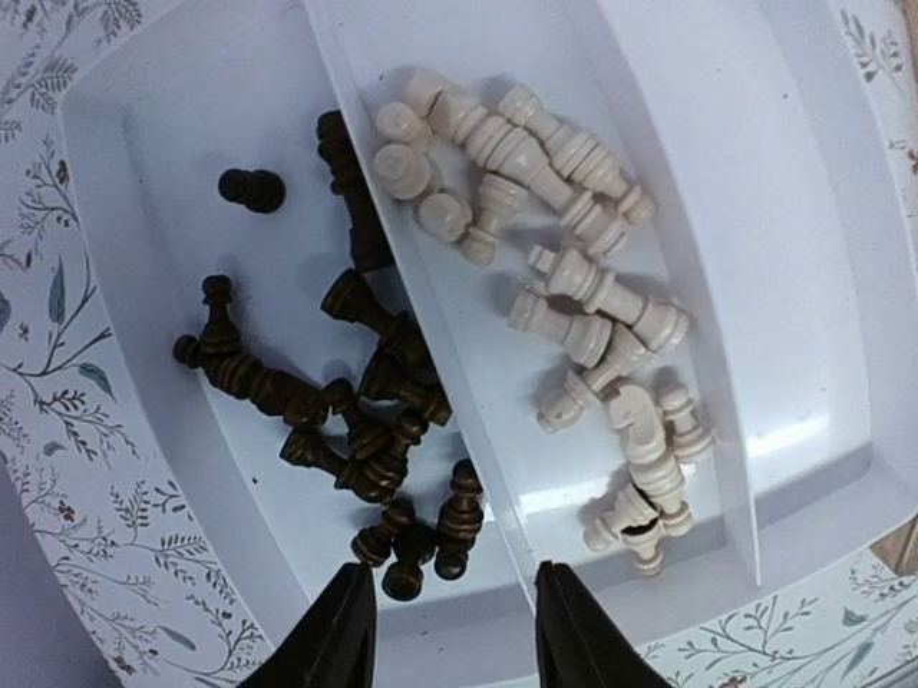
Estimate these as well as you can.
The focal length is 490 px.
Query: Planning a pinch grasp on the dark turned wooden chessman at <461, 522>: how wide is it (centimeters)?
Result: 1.5 cm
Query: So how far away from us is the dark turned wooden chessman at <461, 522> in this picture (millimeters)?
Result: 161 mm
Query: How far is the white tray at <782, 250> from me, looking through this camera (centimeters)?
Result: 14.8 cm
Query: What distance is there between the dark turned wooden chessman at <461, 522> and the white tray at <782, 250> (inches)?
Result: 5.9 in
